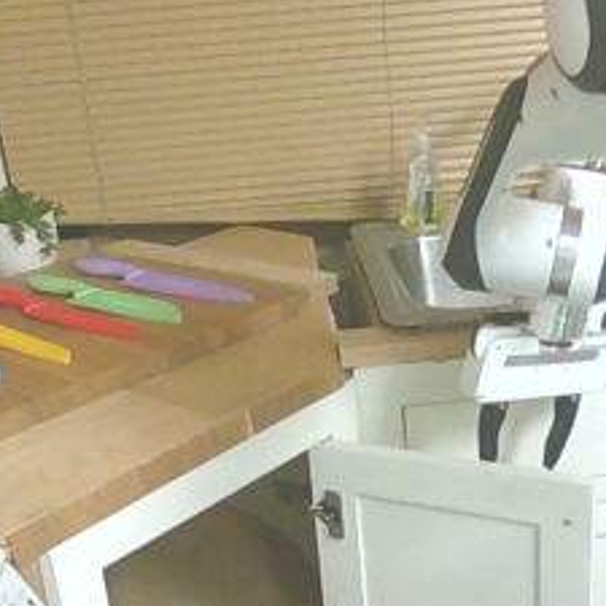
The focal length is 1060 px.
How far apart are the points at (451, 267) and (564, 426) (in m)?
0.29
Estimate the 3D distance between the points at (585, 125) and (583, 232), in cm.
18.4
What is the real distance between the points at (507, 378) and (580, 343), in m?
0.10
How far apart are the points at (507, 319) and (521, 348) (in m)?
0.04
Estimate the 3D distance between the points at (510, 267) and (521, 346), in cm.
13.8
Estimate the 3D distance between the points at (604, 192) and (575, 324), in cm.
14.4
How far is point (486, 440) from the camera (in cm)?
118.6
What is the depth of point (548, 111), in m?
0.86
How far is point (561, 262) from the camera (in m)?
1.01
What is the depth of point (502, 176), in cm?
93.3
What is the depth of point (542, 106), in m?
0.86
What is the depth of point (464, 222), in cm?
99.7
